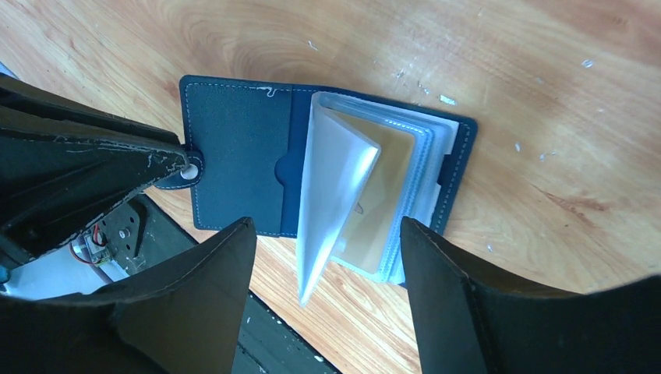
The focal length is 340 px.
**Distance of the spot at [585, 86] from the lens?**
About 13.2 cm.

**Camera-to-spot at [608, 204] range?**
About 14.1 cm.

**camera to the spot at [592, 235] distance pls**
About 14.8 cm.

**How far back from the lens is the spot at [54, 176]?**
About 14.2 cm.

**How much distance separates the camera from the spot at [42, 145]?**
About 13.1 cm.

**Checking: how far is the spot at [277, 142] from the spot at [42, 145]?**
About 10.3 cm.

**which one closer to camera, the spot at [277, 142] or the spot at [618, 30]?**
The spot at [618, 30].

